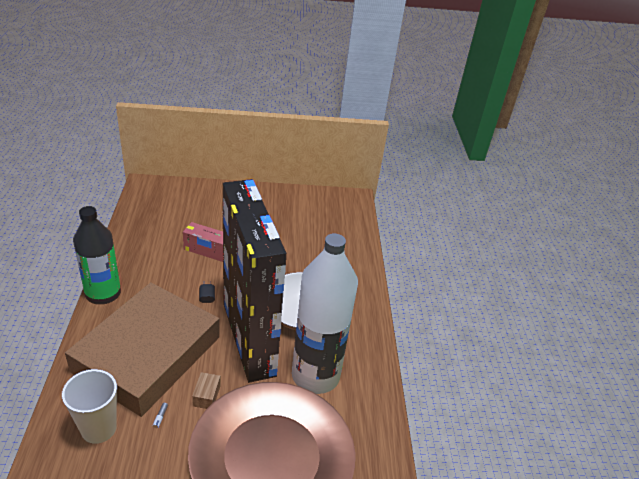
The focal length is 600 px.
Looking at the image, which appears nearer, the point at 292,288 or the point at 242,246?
the point at 242,246

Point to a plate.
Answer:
(271, 457)

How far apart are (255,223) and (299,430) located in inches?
13.71

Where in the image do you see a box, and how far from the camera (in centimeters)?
(146, 345), 102.4 centimeters

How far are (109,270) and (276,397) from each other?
0.399 m

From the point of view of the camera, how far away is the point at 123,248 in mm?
1292

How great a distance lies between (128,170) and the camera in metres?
1.510

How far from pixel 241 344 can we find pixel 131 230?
0.451 metres

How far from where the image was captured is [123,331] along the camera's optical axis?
104.3 cm

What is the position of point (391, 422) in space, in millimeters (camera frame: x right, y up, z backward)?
(121, -309, -1017)

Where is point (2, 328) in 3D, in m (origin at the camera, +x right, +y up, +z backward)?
(-1.113, -0.312, -2.072)

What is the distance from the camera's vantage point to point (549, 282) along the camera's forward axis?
255.3cm

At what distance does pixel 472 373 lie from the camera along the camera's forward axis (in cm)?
212.9

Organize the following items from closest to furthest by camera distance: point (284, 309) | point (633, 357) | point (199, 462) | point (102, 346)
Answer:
point (199, 462) → point (102, 346) → point (284, 309) → point (633, 357)

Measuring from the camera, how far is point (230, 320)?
44.75 inches

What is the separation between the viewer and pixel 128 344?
1022 mm

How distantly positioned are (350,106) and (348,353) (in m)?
1.736

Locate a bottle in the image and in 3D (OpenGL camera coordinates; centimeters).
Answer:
(96,259), at (-40.8, -3.7, -108.8)

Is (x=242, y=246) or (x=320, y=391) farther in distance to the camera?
(x=320, y=391)

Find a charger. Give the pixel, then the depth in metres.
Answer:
(207, 293), 1.182 metres

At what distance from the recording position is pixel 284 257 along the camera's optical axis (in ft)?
2.915
